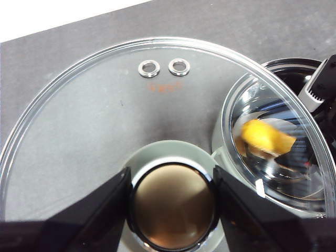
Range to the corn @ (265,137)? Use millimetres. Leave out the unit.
391
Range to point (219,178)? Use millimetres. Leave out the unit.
113
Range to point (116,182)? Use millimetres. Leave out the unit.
108
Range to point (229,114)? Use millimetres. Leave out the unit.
367
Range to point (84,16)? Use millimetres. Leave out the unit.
645
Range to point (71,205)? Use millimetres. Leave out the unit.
89
